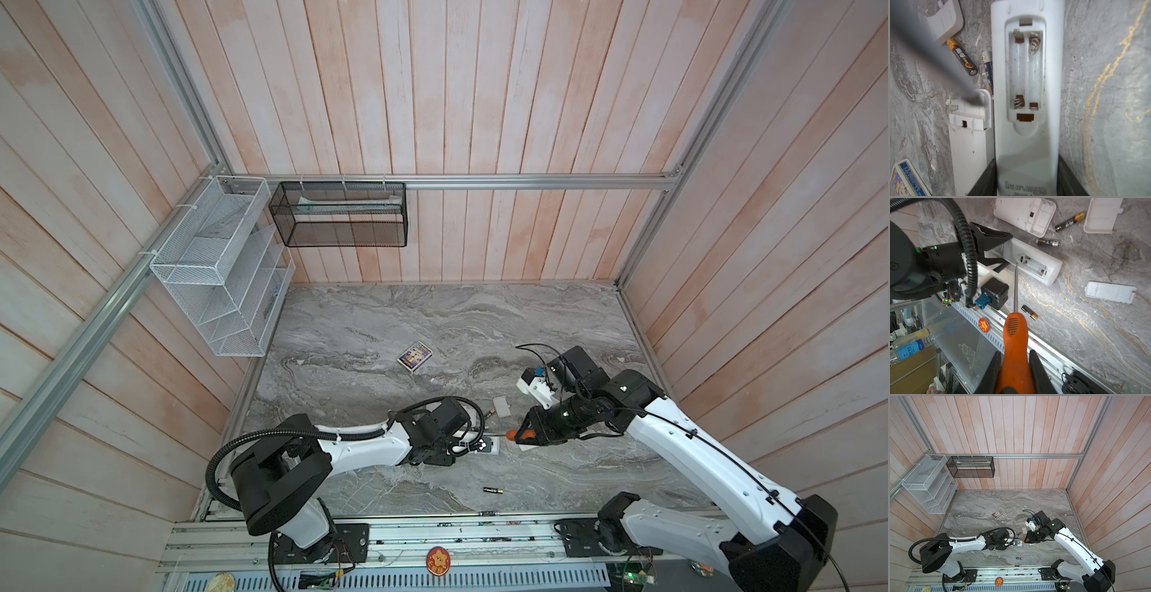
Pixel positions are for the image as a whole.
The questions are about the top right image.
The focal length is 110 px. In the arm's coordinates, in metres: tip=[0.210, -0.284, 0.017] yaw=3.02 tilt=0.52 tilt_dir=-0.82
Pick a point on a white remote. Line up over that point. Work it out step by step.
White remote: pixel (1027, 135)
Going straight down, the gripper lands at: (1025, 164)
Gap right in the picture ≈ 0.007 m
Gap up in the picture ≈ 0.031 m
Picture right, in the arm's axes = (cos(yaw), sin(yaw)) = (cos(3.02), sin(3.02)) = (-0.993, 0.121)
Picture up, in the arm's axes = (-sin(yaw), cos(yaw)) = (-0.121, -0.993)
Move = gap right × picture right + gap up × picture up = 0.007 × (-0.993, 0.121) + 0.031 × (-0.121, -0.993) = (-0.011, -0.030) m
Target = tip + move = (0.210, -0.284) + (-0.011, -0.030) = (0.199, -0.314) m
Distance to move = √((-0.011)² + (-0.030)²) = 0.032 m
Lined up already (within 0.02 m)? 0.032 ≥ 0.02, so no
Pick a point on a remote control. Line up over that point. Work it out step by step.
Remote control: pixel (1026, 84)
Going straight down, the gripper lands at: (1025, 164)
Gap right in the picture ≈ 0.003 m
Gap up in the picture ≈ 0.064 m
Picture right, in the arm's axes = (cos(yaw), sin(yaw)) = (cos(3.02), sin(3.02)) = (-0.993, 0.121)
Picture up, in the arm's axes = (-sin(yaw), cos(yaw)) = (-0.121, -0.993)
Move = gap right × picture right + gap up × picture up = 0.003 × (-0.993, 0.121) + 0.064 × (-0.121, -0.993) = (-0.011, -0.063) m
Target = tip + move = (0.210, -0.284) + (-0.011, -0.063) = (0.199, -0.347) m
Distance to move = √((-0.011)² + (-0.063)²) = 0.064 m
Lined up already (within 0.02 m)? 0.064 ≥ 0.02, so no
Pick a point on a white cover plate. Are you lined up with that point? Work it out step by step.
White cover plate: pixel (944, 18)
Going straight down, the gripper lands at: (1025, 164)
Gap right in the picture ≈ -0.102 m
Gap up in the picture ≈ 0.133 m
Picture right, in the arm's axes = (cos(yaw), sin(yaw)) = (cos(3.02), sin(3.02)) = (-0.993, 0.121)
Picture up, in the arm's axes = (-sin(yaw), cos(yaw)) = (-0.121, -0.993)
Move = gap right × picture right + gap up × picture up = -0.102 × (-0.993, 0.121) + 0.133 × (-0.121, -0.993) = (0.085, -0.144) m
Target = tip + move = (0.210, -0.284) + (0.085, -0.144) = (0.295, -0.428) m
Distance to move = √(0.085² + (-0.144)²) = 0.167 m
Lined up (within 0.02 m)? 0.167 ≥ 0.02, so no
